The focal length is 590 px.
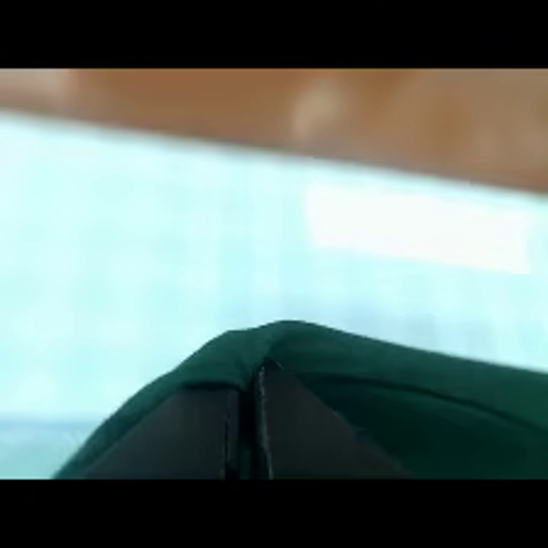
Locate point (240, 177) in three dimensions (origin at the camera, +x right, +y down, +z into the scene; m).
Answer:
(-0.018, -0.134, 0.744)

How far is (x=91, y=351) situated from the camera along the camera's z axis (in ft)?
1.925

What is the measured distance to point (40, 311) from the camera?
595 millimetres

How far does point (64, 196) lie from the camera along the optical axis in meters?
0.666

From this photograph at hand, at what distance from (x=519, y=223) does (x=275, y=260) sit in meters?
0.378

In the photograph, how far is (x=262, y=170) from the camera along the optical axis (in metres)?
0.758

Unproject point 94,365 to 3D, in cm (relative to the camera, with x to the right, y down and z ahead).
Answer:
(-15.9, 8.1, 57.9)

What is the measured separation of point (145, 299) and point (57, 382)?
12.7cm

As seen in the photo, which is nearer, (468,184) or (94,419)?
(94,419)

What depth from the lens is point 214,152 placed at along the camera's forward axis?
2.463ft

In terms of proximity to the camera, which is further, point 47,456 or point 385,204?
point 385,204

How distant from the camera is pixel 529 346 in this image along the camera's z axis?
731 mm

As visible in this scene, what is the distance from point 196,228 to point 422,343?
11.74 inches

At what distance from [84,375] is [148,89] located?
1.172ft

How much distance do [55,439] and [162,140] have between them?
0.386 metres

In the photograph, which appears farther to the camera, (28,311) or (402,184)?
(402,184)

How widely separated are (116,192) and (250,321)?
0.722 feet

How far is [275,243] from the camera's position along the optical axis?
71.3 cm

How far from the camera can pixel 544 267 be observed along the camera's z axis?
2.631ft

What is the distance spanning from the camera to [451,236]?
790 millimetres

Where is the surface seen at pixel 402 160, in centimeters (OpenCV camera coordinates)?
(20.0, -16.8, 80.2)
